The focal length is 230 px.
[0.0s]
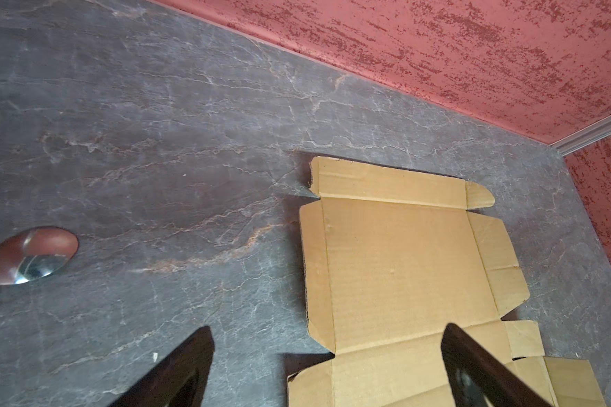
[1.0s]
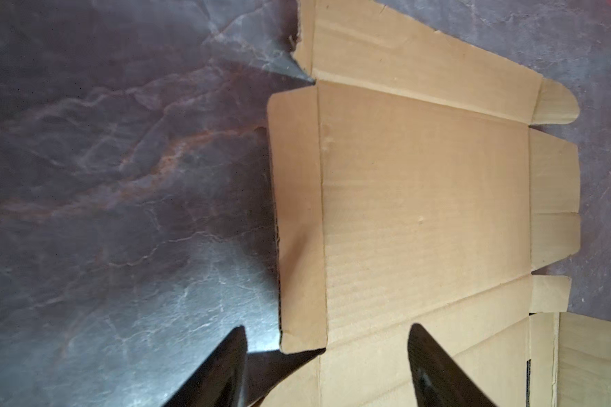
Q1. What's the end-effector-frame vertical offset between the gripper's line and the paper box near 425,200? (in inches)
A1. up: 0.2 inches

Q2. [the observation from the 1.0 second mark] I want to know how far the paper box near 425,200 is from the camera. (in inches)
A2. approx. 7.6 inches

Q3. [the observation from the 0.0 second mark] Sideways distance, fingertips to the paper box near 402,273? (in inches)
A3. right: 4.0 inches

